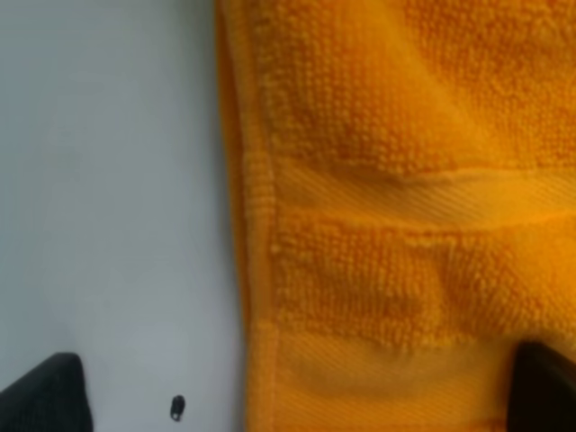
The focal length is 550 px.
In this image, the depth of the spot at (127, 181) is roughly 113mm.
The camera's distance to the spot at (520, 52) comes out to 105mm.
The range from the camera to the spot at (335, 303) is 118mm.
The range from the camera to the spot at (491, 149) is 109mm.
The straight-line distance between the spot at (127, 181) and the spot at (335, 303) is 51mm.
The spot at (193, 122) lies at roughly 109mm from the camera.
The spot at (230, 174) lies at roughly 112mm from the camera.
